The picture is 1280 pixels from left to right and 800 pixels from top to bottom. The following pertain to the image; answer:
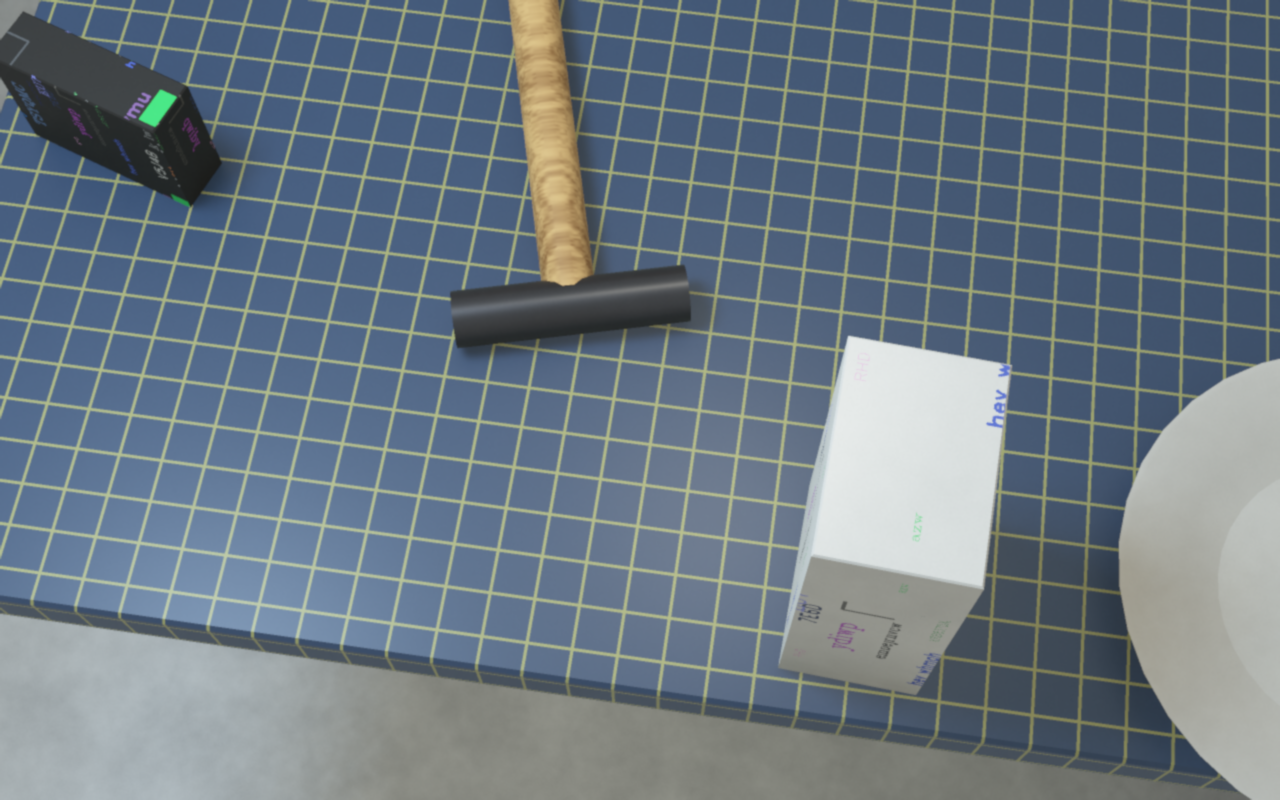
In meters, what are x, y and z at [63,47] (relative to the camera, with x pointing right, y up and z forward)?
(-0.267, 0.163, 0.773)

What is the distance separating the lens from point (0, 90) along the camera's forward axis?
1656 millimetres

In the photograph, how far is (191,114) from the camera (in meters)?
0.780

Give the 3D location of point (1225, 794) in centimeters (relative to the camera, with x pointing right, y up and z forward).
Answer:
(48.5, -32.7, 138.0)

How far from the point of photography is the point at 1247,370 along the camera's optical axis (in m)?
0.758

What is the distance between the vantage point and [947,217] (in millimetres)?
815

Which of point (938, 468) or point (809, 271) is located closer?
point (938, 468)

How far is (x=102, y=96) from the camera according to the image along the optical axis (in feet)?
2.502

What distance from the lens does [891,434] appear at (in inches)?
23.55

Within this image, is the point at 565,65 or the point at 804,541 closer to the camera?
the point at 804,541

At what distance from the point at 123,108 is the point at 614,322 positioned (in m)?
0.244

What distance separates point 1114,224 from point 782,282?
0.544ft

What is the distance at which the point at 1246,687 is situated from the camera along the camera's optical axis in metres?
0.717

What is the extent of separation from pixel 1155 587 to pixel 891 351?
20.0 centimetres

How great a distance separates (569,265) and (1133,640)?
0.301 m

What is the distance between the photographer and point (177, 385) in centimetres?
78.1

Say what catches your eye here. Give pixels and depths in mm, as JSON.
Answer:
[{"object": "hammer", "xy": [560, 221], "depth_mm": 786}]

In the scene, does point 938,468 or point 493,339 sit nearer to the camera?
point 938,468
